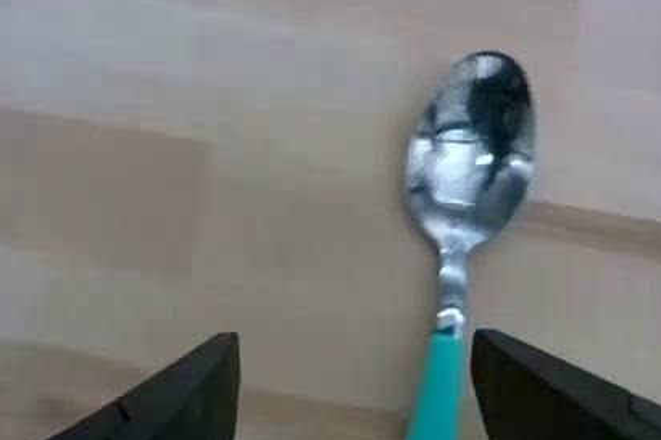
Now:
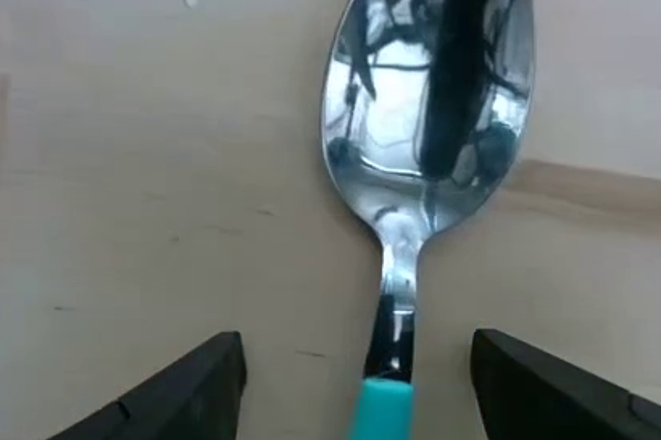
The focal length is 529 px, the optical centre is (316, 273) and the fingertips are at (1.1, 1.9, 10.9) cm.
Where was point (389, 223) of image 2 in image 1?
[445, 235]
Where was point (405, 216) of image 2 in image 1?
[456, 231]
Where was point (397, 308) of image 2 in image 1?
[448, 296]
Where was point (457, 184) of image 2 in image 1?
[490, 210]
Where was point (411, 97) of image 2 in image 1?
[462, 157]
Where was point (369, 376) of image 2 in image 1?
[435, 333]
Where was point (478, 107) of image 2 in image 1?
[503, 164]
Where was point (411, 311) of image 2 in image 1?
[459, 298]
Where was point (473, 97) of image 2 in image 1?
[500, 158]
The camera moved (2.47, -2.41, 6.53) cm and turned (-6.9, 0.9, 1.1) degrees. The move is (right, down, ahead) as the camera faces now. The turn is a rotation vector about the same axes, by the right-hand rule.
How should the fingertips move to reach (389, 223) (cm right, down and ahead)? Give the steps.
Same point in image 1: (445, 235)
Lens distortion: small
With the camera's turn undone = (445, 235) rotated by (6.9, -0.9, -1.1) degrees = (437, 168)
Disparity in y = 168 − 223 = -55 px
Pixels from centre = 168 − 273 = -105 px
Depth = (focal length × move down − pixels from centre × move ahead) / disparity = (529 × (-2.41) − (-105) × 6.53) / (-55) = (-1274.89 − (-685.65)) / (-55) = -589.24 / (-55) = 10.7 cm
Right of the camera = (x − centre x) × depth / focal length = (389 − 316) × 10.7 / 529 = 1.5 cm
Down from the camera = (y − centre y) × depth / focal length = (223 − 273) × 10.7 / 529 = -1.0 cm
Offset = (right, down, depth) − fingertips = (1.5, -1.0, 10.7) − (1.1, 1.9, 10.9) = (0.4, -2.9, -0.2) cm
Would closing now pinch that exact spot? no
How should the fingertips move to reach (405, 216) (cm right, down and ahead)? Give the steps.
Same point in image 1: (456, 231)
Lens distortion: small
With the camera's turn undone = (456, 231) rotated by (6.9, -0.9, -1.1) degrees = (448, 164)
Disparity in y = 164 − 216 = -52 px
Pixels from centre = 164 − 273 = -109 px
Depth = (focal length × move down − pixels from centre × move ahead) / disparity = (529 × (-2.41) − (-109) × 6.53) / (-52) = (-1274.89 − (-711.77)) / (-52) = -563.12 / (-52) = 10.8 cm
Right of the camera = (x − centre x) × depth / focal length = (405 − 316) × 10.8 / 529 = 1.8 cm
Down from the camera = (y − centre y) × depth / focal length = (216 − 273) × 10.8 / 529 = -1.2 cm
Offset = (right, down, depth) − fingertips = (1.8, -1.2, 10.8) − (1.1, 1.9, 10.9) = (0.7, -3.1, -0.1) cm
Would closing now pinch that exact spot? no
